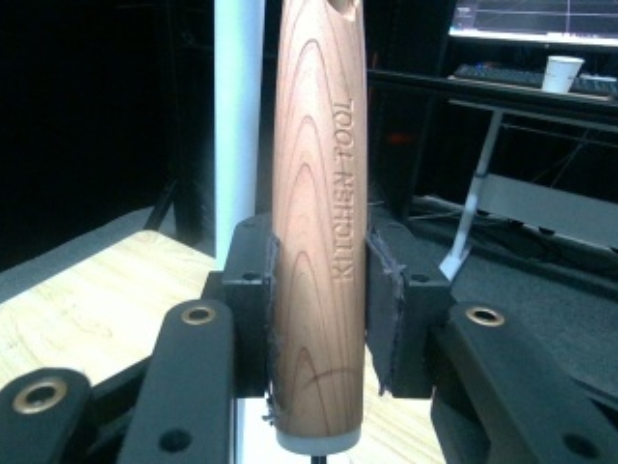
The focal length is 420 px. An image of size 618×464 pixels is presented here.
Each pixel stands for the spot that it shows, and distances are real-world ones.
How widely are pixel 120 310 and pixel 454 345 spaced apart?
1.728 ft

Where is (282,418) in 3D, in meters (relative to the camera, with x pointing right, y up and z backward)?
(-0.006, -0.041, -0.092)

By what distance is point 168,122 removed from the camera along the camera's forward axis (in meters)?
1.45

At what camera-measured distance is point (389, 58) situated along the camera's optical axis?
72.76 inches

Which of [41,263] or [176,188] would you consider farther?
[176,188]

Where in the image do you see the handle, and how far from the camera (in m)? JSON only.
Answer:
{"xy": [317, 194], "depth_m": 0.092}

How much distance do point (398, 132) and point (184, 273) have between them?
5.448 ft

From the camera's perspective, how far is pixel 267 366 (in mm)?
84

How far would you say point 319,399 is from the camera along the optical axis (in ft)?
0.30

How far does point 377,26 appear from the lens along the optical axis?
1.80 m

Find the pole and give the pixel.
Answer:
(240, 116)

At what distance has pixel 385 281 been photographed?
0.09 meters

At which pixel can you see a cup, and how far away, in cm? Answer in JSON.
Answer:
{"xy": [564, 74], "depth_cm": 106.3}

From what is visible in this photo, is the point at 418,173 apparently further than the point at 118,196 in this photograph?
Yes

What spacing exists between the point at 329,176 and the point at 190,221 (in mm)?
1657

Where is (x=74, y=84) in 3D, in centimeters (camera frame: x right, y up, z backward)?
(-76.1, 48.0, -129.4)

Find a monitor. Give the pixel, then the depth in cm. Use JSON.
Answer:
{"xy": [572, 20], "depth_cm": 125.6}

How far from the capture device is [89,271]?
0.58 meters

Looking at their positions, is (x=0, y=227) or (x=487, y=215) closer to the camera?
(x=0, y=227)

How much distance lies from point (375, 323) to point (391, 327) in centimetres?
1.0

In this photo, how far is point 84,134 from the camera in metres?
1.39
